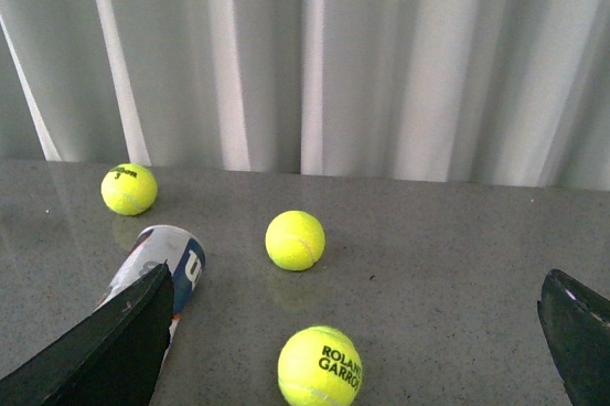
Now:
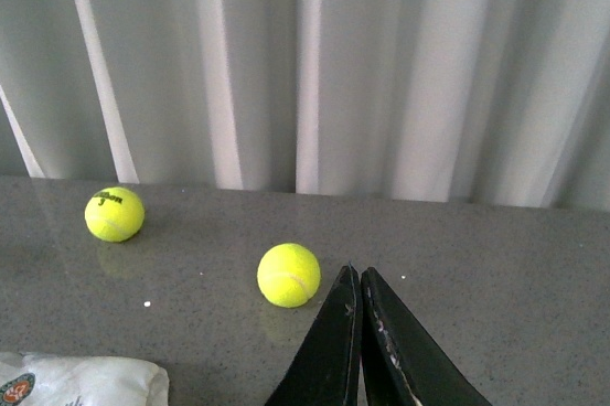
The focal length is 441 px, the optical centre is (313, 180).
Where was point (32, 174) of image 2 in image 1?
[49, 158]
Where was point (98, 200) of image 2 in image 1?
[114, 174]
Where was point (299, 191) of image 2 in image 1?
[304, 172]
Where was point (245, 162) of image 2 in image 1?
[252, 144]
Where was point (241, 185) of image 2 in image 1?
[248, 167]
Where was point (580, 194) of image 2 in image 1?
[575, 176]
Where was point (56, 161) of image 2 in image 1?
[72, 145]
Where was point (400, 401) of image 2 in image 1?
on the gripper
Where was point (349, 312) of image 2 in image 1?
on the gripper
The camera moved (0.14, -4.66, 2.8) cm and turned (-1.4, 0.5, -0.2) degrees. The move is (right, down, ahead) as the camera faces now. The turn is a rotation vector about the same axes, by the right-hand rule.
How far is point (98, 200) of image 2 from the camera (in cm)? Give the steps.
In image 1: (114, 174)
Lens distortion: small
With the camera's turn undone = (114, 174) rotated by (1.4, -0.5, 0.2) degrees = (109, 162)
Shift in y = 162 - 200 = -38 px
Pixels from centre = 162 - 180 = -18 px
Depth = (focal length * move down - pixels from centre * move ahead) / shift = (441 * (-4.66) - (-18) * 2.8) / (-38) = (-2055.06 - (-50.4)) / (-38) = -2004.66 / (-38) = 52.8 cm
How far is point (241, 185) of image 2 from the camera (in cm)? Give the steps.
In image 1: (248, 167)
Lens distortion: small
With the camera's turn undone = (248, 167) rotated by (1.4, -0.5, 0.2) degrees = (244, 156)
Shift in y = 156 - 185 = -29 px
Pixels from centre = 156 - 180 = -24 px
Depth = (focal length * move down - pixels from centre * move ahead) / shift = (441 * (-4.66) - (-24) * 2.8) / (-29) = (-2055.06 - (-67.2)) / (-29) = -1987.86 / (-29) = 68.5 cm
